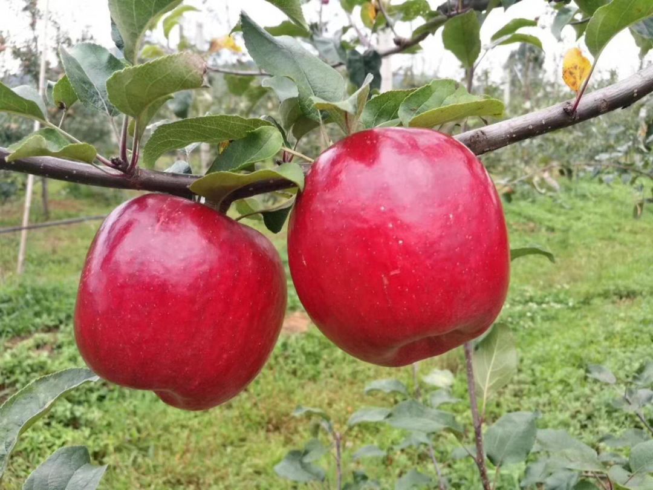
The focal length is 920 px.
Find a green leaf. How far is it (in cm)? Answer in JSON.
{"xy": [197, 133], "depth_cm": 37.4}
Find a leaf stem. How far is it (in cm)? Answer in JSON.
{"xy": [583, 88], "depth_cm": 41.1}
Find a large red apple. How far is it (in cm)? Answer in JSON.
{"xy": [399, 245], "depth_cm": 35.1}
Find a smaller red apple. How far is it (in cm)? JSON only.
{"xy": [178, 302], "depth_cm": 37.7}
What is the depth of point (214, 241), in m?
0.384
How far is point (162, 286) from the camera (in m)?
0.378
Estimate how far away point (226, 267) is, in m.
0.383
